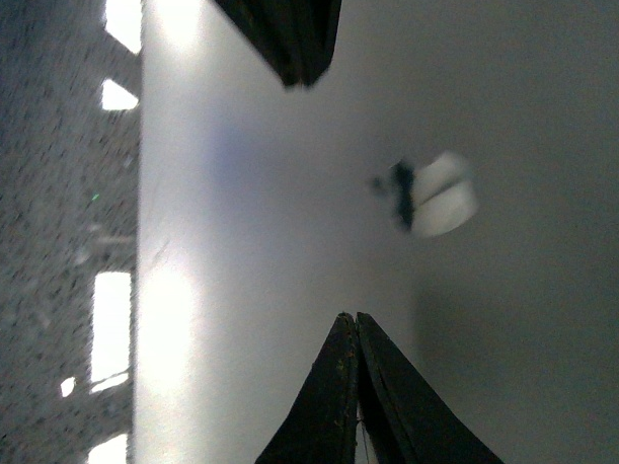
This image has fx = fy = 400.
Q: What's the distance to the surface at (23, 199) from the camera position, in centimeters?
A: The camera is 17.4 cm from the surface at (23, 199).
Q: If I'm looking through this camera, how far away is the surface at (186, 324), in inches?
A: That's 6.1 in.
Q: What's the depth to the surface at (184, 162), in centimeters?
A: 16.4 cm from the camera.
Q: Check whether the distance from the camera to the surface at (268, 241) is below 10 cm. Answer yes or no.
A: No.
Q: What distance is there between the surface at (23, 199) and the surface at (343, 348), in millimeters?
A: roughly 165 mm
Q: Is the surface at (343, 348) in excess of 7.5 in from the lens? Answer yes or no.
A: No.
